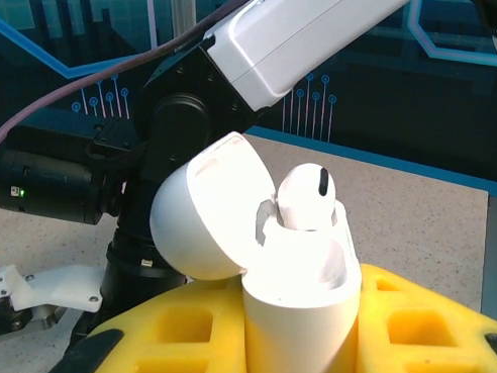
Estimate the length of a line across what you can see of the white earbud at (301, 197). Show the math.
True span ≈ 1.4 cm
Opposite edges: (277, 197), (334, 197)
Apparent span = 334 − 277 = 57 px
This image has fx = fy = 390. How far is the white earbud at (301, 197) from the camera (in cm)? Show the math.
Distance from the camera = focal length × true span ÷ apparent span = 390 × 1.4 ÷ 57 = 9.6 cm
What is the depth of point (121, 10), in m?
0.76
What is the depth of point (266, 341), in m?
0.06
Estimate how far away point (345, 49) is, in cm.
75.7
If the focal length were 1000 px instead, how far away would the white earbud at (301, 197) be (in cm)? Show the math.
Distance from the camera = focal length × true span ÷ apparent span = 1000 × 1.4 ÷ 57 = 24.6 cm
